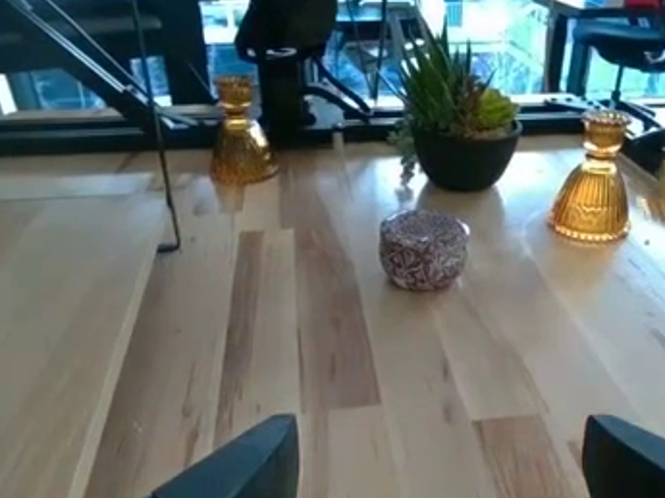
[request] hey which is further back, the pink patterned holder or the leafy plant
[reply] The leafy plant.
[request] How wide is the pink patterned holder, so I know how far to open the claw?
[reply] 2.3 inches.
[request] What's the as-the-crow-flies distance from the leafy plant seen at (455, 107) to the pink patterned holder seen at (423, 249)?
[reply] 7.8 inches.
